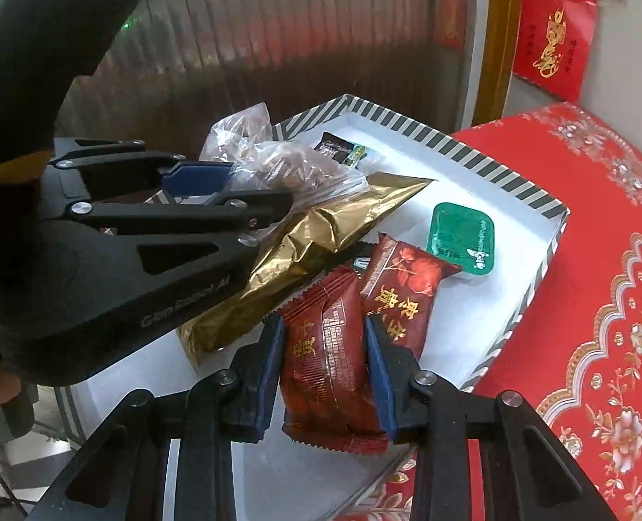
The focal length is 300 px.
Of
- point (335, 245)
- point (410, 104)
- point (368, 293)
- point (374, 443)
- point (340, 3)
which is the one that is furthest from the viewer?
point (410, 104)

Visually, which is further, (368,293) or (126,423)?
(368,293)

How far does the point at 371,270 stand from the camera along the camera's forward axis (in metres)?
0.145

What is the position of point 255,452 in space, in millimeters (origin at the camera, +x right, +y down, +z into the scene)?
(-33, 96, 122)

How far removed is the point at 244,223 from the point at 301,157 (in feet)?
0.215

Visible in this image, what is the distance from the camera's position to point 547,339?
0.138 m

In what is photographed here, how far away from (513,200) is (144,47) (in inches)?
15.79

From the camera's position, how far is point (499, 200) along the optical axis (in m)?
0.189

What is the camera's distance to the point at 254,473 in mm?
115

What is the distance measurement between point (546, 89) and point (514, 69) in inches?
3.64

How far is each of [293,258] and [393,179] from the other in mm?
78

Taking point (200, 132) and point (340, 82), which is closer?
point (200, 132)

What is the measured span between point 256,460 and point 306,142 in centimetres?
24.6

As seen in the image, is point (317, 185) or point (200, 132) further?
point (200, 132)

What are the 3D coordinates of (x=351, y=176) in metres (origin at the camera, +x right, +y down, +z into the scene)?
(0.017, -0.046, 0.156)

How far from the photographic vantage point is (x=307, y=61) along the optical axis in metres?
0.344

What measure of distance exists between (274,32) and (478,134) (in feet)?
0.919

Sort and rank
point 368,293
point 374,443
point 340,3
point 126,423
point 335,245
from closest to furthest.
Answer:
point 126,423
point 374,443
point 368,293
point 335,245
point 340,3

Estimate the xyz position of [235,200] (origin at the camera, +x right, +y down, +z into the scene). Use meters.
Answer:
(-0.035, -0.025, 0.117)

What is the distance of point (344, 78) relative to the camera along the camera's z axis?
390 millimetres

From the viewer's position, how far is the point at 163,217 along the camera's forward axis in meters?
0.082

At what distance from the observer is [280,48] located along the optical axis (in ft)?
1.026

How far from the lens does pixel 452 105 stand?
54.7cm
